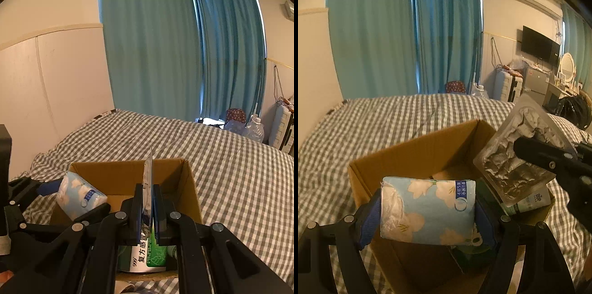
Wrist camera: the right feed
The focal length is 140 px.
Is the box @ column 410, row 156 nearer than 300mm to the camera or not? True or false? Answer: True
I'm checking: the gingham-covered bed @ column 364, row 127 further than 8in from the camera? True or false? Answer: True
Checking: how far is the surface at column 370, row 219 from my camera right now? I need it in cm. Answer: Estimated at 6.6cm.
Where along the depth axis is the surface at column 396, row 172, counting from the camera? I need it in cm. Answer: Roughly 17.7cm.
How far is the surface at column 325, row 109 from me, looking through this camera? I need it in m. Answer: Roughly 0.347m.
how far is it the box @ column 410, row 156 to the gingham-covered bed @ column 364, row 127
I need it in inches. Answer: Around 9.6in, point to point.
